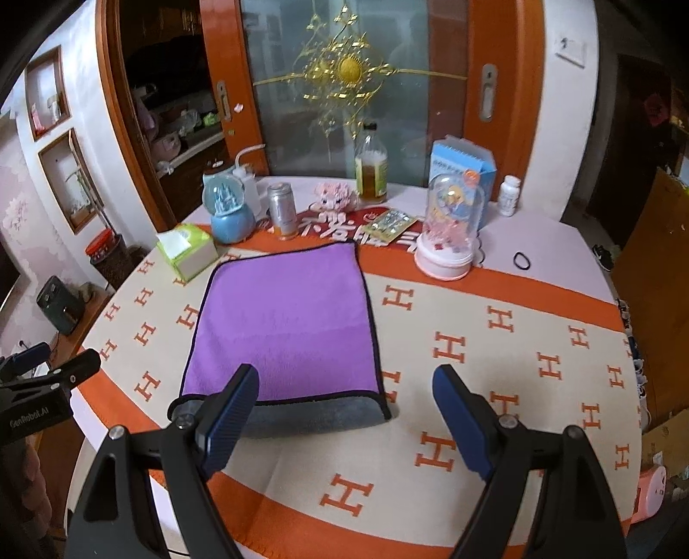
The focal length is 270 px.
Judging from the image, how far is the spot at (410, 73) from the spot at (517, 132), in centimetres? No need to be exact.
That's roughly 30 centimetres.
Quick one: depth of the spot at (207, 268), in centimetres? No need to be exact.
Maybe 50 centimetres.
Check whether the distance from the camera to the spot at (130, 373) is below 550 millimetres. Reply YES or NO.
YES.
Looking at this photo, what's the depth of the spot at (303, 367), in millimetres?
That's 339 millimetres.
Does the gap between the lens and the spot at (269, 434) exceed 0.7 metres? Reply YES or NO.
NO.
